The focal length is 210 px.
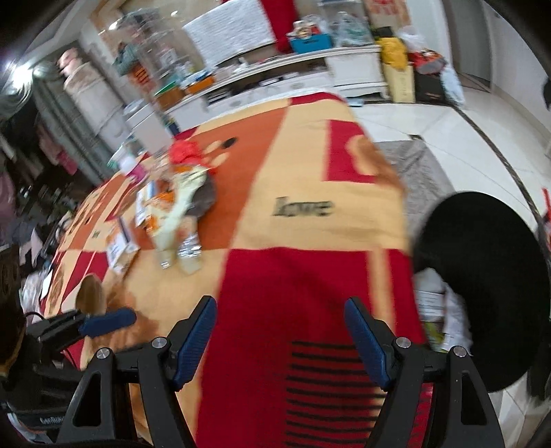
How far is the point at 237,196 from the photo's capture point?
0.24 metres

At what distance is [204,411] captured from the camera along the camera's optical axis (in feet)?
0.40

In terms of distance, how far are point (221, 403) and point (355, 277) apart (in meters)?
0.14

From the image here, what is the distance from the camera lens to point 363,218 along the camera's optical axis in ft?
0.57

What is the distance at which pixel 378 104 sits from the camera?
48.59 inches

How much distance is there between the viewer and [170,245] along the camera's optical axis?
202mm

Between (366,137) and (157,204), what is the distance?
291 millimetres

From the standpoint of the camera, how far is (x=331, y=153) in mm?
235

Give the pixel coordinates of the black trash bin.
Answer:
(482, 276)

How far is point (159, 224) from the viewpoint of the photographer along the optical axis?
206 millimetres

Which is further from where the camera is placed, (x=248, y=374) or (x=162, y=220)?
(x=162, y=220)

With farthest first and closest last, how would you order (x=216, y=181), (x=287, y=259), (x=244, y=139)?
(x=244, y=139) → (x=216, y=181) → (x=287, y=259)

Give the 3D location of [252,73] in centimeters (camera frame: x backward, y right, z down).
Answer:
(-124.9, -19.1, -133.6)

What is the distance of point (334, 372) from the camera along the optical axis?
4.62 inches

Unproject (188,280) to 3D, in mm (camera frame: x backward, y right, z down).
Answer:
(-200, -90, 36)

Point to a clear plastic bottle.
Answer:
[189, 250]

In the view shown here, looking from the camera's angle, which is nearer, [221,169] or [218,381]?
[218,381]

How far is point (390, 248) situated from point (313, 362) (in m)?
0.10

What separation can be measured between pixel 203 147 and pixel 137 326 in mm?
345
